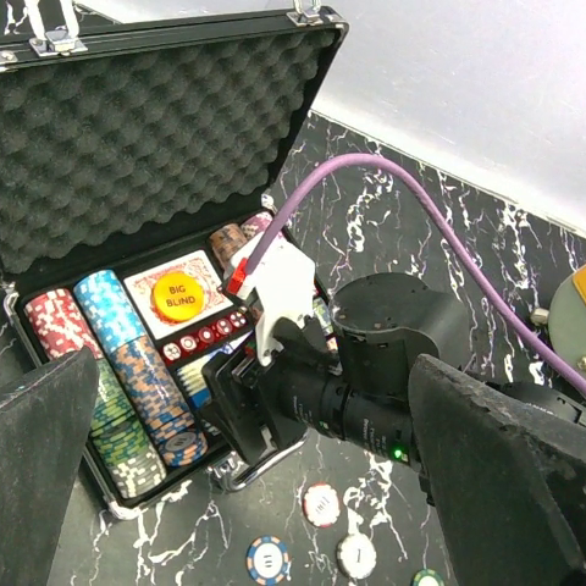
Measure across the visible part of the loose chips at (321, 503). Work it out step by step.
Real size ≈ 4.0 cm
Endpoints: (321, 482), (321, 526)
Size in the image = 526 − 482 = 44 px
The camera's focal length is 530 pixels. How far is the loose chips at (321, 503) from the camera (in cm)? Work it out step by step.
Depth = focal length × real size / size in the image = 530 × 4.0 / 44 = 48.2 cm
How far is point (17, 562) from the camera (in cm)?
10.1
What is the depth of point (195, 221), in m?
0.529
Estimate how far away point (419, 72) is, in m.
0.689
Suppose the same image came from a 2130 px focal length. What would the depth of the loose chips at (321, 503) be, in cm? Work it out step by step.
Depth = focal length × real size / size in the image = 2130 × 4.0 / 44 = 193.6 cm
